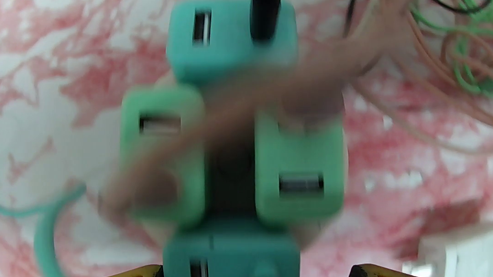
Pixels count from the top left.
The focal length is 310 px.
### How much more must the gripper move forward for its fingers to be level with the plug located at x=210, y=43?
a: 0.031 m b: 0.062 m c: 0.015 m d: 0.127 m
a

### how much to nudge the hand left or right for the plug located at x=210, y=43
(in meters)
Left: 0.008 m

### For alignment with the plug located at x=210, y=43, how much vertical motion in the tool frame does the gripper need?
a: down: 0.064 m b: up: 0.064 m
b

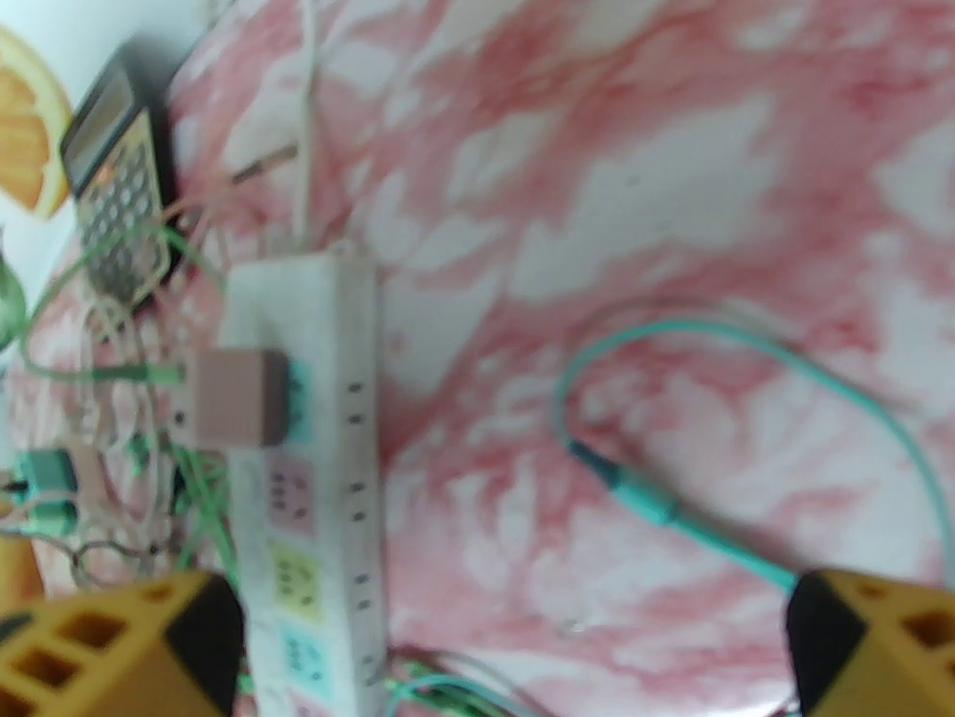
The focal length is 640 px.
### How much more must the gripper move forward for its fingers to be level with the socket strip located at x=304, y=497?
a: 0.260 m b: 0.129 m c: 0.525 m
b

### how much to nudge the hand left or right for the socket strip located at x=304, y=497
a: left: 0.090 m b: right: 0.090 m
a

